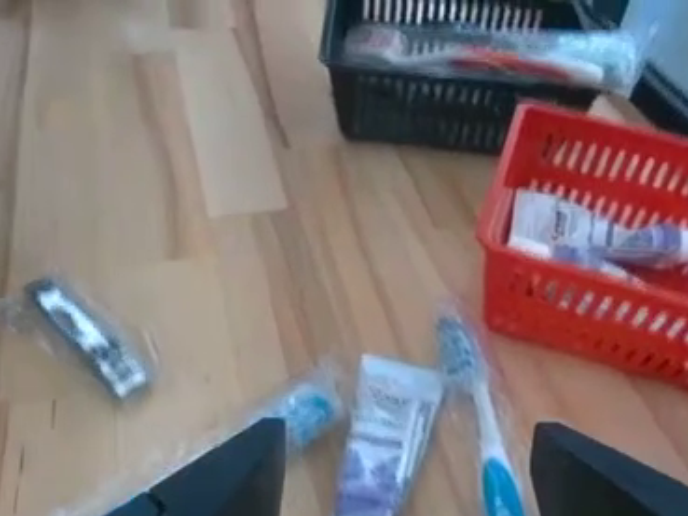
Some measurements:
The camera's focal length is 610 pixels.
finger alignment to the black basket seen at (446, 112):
3.4 cm right / 5.5 cm up.
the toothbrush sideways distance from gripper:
3.0 cm right.
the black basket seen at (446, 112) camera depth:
33.5 cm.
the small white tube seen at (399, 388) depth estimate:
24.4 cm.
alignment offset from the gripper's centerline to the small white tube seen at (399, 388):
0.3 cm right / 4.9 cm down.
